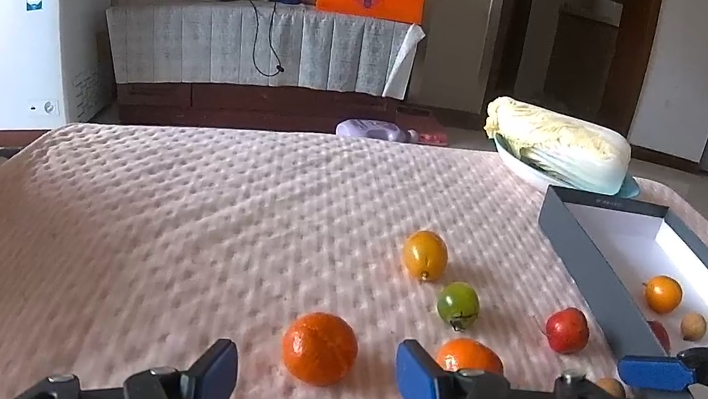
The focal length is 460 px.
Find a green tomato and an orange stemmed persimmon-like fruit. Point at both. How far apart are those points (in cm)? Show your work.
Green tomato: pixel (458, 304), depth ~ 28.1 cm
Orange stemmed persimmon-like fruit: pixel (320, 341), depth ~ 23.2 cm
Difference across the image ~ 8.8 cm
Depth difference = 28.1 - 23.2 = 4.9 cm
Distance = sqrt(difference across the image**2 + depth difference**2) = sqrt(8.8**2 + 4.9**2) = 10.1 cm
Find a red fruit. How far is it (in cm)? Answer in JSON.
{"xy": [567, 330], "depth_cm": 26.3}
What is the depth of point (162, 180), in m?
0.42
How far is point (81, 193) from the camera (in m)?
0.38
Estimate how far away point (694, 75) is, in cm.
202.1
